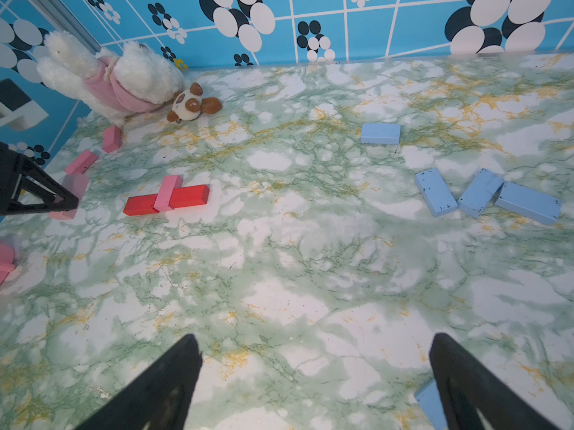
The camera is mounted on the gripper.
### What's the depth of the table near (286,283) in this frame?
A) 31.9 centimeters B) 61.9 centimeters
A

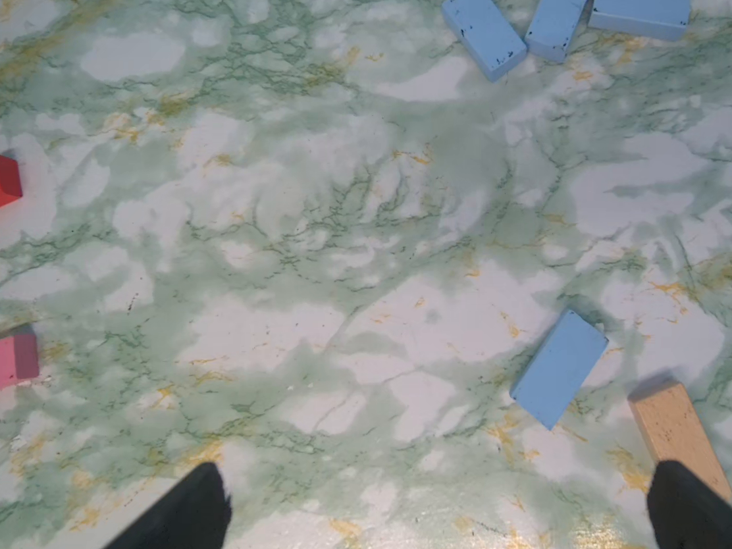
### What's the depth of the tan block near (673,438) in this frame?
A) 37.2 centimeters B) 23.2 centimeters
B

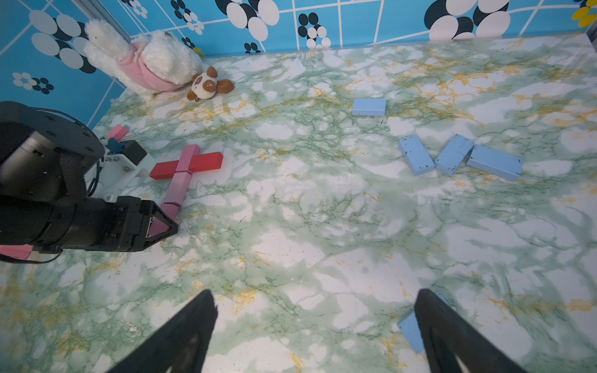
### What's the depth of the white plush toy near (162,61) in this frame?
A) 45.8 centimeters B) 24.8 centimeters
A

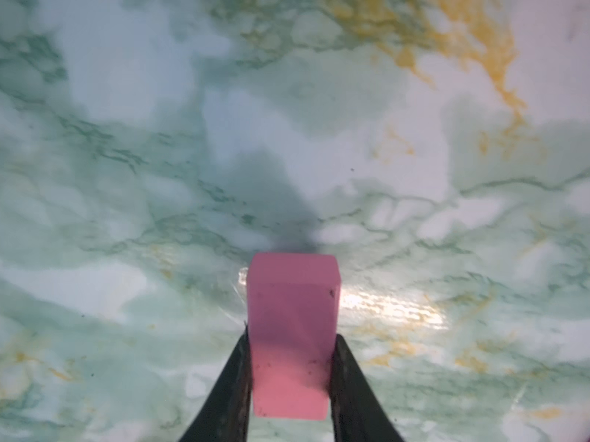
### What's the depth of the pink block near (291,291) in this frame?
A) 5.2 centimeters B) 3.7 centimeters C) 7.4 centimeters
C

